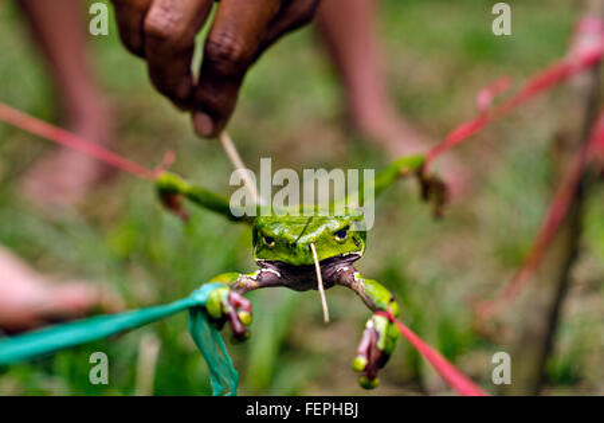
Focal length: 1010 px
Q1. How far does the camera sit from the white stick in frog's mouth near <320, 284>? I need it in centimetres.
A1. 34.9

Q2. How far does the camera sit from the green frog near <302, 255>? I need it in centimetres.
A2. 35.8

